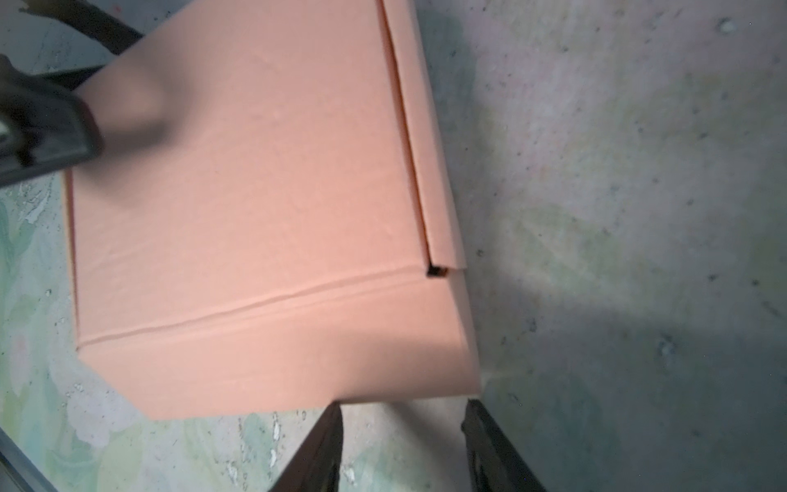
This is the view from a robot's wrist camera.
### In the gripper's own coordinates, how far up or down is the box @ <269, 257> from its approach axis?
5.2 cm up.

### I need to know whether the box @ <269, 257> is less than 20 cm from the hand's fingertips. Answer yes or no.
Yes.

